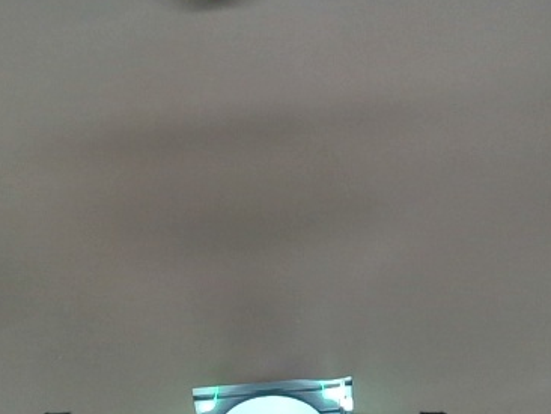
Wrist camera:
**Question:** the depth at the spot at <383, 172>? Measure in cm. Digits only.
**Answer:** 60.9

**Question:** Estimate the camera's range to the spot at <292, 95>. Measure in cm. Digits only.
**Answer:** 57.3

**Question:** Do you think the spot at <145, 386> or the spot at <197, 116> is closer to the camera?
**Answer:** spot at <197, 116>

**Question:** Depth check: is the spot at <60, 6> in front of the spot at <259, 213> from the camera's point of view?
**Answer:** Yes

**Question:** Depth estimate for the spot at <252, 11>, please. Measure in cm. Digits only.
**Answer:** 54.1

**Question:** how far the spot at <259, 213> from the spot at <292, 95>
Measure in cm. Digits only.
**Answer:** 13.0

